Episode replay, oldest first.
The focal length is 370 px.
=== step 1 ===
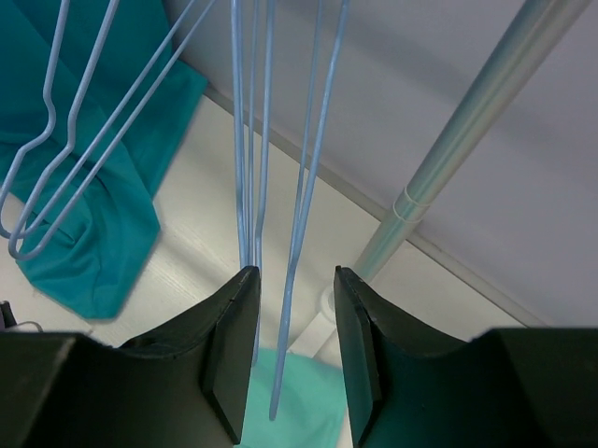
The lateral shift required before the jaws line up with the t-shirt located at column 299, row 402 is 0.004 meters right.
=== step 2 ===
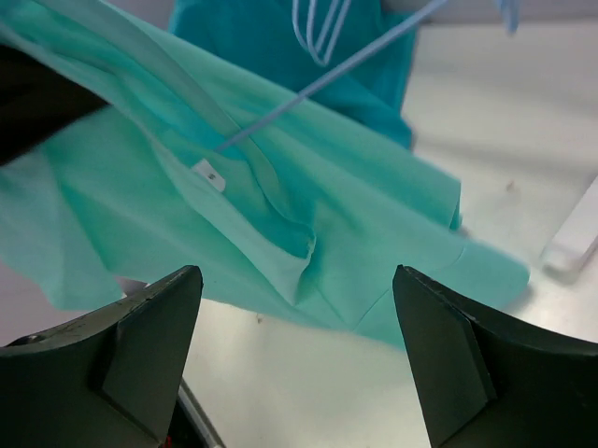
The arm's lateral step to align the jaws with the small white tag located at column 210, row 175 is 0.057 meters left.
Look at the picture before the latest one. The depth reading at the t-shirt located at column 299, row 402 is 0.408 meters.
